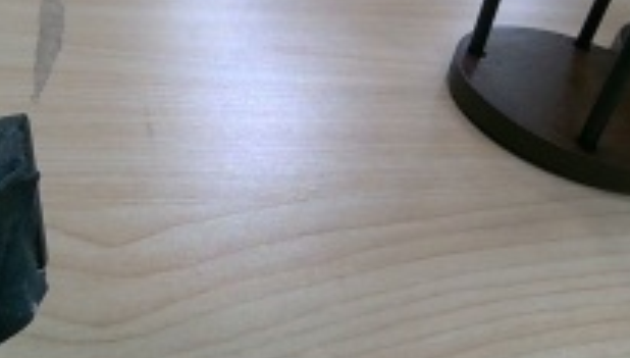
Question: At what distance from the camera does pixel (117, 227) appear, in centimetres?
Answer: Approx. 17.7 centimetres.

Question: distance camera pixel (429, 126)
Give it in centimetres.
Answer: Approx. 24.8 centimetres.

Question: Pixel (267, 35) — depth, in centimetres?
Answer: Approx. 28.2 centimetres.

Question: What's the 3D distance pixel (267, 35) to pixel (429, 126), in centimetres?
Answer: Approx. 8.3 centimetres.

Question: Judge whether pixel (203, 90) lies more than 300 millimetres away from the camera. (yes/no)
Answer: No.

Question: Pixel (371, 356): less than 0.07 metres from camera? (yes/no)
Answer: No.

